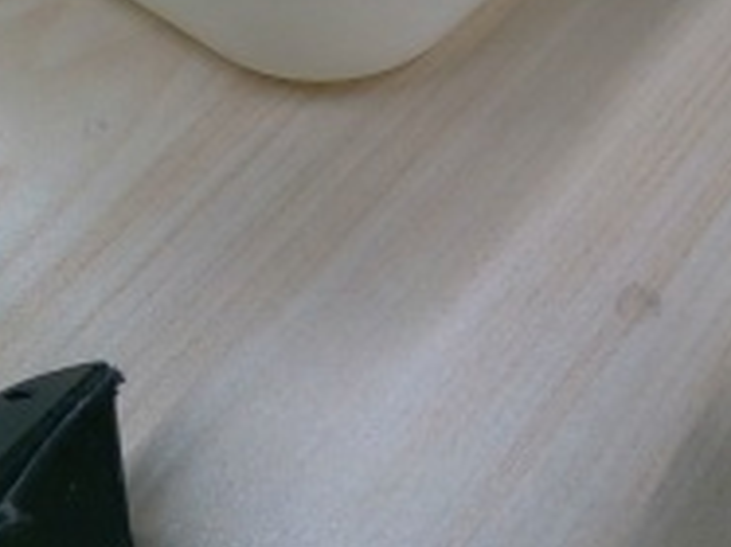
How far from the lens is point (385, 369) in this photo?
11.1 centimetres

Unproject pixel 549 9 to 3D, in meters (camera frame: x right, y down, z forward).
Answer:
(0.031, -0.045, 0.148)

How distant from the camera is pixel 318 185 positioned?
0.128m

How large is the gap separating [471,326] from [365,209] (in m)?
0.025

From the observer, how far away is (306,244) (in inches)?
4.82

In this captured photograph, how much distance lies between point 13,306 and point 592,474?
0.265 ft

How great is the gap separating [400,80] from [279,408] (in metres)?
0.060

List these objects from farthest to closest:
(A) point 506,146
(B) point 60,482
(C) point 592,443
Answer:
(A) point 506,146 → (C) point 592,443 → (B) point 60,482

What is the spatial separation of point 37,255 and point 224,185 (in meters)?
0.028

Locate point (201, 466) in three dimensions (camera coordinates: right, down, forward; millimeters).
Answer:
(-20, 24, 104)

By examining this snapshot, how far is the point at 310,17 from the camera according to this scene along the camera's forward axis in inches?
4.88

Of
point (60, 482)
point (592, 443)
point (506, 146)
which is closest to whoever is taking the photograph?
point (60, 482)

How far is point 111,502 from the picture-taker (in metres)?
0.085

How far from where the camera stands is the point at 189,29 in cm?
14.2

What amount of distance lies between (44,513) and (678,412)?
76mm

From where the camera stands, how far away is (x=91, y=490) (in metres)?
0.081

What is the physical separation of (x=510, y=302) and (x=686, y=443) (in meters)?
0.029

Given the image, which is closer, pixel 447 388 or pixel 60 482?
pixel 60 482

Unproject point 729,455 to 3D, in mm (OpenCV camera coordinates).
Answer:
(46, 23, 103)

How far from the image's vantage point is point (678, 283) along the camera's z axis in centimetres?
11.7

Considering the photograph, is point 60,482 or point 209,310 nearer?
point 60,482

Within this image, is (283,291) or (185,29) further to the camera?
(185,29)

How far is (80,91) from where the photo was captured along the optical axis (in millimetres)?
141
